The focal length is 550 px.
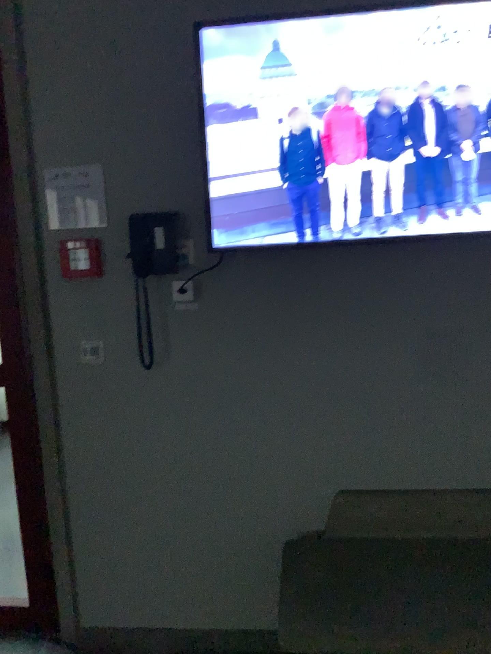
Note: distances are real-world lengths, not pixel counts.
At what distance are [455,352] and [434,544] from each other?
2.08ft

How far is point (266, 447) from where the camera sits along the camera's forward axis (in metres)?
1.96

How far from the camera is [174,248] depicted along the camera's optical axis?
1836 mm

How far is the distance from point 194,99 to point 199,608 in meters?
1.85

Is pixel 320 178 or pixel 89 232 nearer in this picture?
pixel 320 178

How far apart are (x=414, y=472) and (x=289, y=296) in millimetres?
754

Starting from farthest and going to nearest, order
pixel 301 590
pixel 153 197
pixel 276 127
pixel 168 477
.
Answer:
pixel 168 477 > pixel 153 197 > pixel 276 127 > pixel 301 590

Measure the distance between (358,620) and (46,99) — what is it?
1.91m

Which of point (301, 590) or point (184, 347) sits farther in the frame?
point (184, 347)

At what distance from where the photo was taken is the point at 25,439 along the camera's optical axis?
2.11 meters

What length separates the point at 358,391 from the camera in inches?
74.4

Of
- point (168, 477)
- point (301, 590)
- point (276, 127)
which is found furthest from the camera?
point (168, 477)

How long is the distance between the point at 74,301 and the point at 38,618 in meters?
1.32

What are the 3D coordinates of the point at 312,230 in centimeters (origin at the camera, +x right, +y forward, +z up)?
(22, 177, 29)

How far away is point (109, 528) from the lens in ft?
6.79

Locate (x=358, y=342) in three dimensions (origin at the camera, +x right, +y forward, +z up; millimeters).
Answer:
(389, 1870, -77)

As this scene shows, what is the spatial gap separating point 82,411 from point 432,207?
55.6 inches

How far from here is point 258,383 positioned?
193cm

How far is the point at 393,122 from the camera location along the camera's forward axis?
5.59 ft

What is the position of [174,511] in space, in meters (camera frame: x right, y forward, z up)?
(-0.26, 2.03, -0.71)

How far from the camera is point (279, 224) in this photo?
1.77 meters

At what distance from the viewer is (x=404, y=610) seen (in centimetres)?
150

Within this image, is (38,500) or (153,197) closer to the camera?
(153,197)
